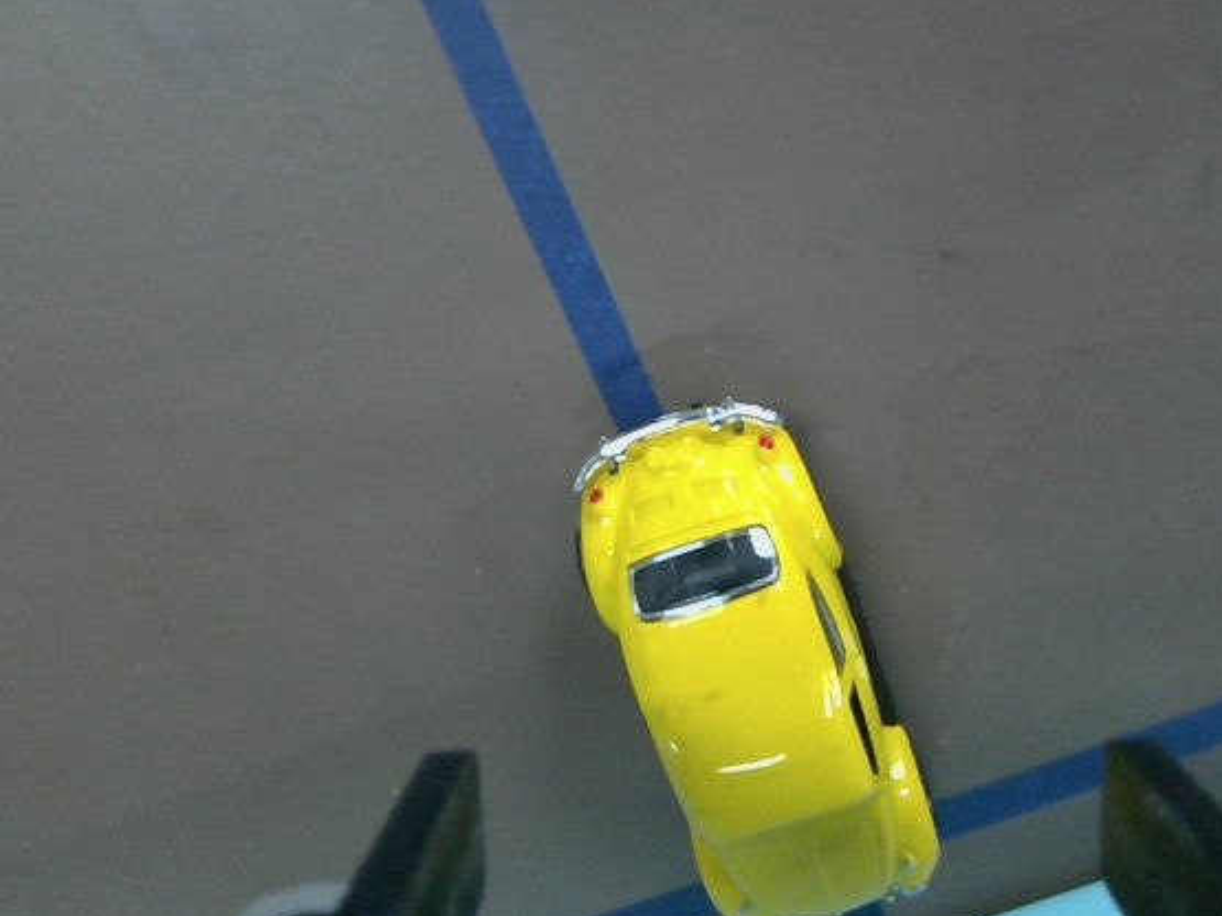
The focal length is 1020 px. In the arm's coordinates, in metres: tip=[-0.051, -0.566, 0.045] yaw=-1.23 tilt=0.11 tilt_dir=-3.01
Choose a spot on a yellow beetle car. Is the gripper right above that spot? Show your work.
Yellow beetle car: pixel (743, 677)
Going straight down, the gripper lands at: (783, 730)
Error right in the image ~ -0.007 m
Error up in the image ~ 0.009 m
Image right, in the arm's axes = (cos(yaw), sin(yaw)) = (cos(-1.23), sin(-1.23)) = (0.334, -0.942)
Image up, in the arm's axes = (-sin(yaw), cos(yaw)) = (0.942, 0.334)
Move = error right * image right + error up * image up = -0.007 * (0.334, -0.942) + 0.009 * (0.942, 0.334) = (0.006, 0.010) m
New position = tip + move = (-0.051, -0.566) + (0.006, 0.010) = (-0.045, -0.556) m
Length of the move = sqrt(0.006**2 + 0.010**2) = 0.012 m
Lined up (within 0.02 m)? 0.012 < 0.02, so yes
